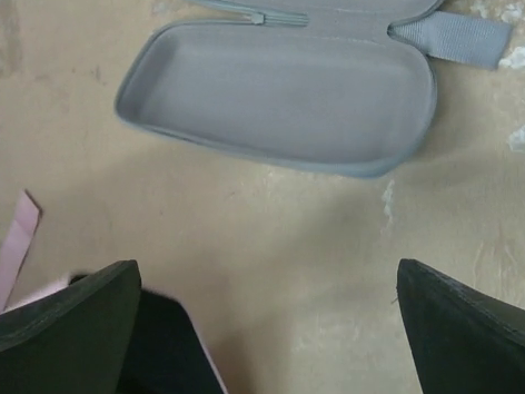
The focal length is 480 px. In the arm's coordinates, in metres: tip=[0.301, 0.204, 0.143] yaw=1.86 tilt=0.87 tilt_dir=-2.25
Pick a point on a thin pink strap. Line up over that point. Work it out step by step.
Thin pink strap: at (12, 253)
Where the gripper would land: (401, 204)
Gap right in the image ≈ -0.361 m
Gap up in the image ≈ -0.078 m
Image right, in the arm's axes = (cos(yaw), sin(yaw)) = (cos(1.86), sin(1.86)) = (-0.285, 0.958)
Image up, in the arm's axes = (-sin(yaw), cos(yaw)) = (-0.958, -0.285)
Move = gap right · image right + gap up · image up = -0.361 · (-0.285, 0.958) + (-0.078) · (-0.958, -0.285) = (0.178, -0.324) m
Goal = tip + move = (0.301, 0.204) + (0.178, -0.324) = (0.479, -0.120) m
Length of the move = √(0.178² + (-0.324)²) = 0.370 m
Lined up to begin with (within 0.02 m)? 0.370 ≥ 0.02, so no
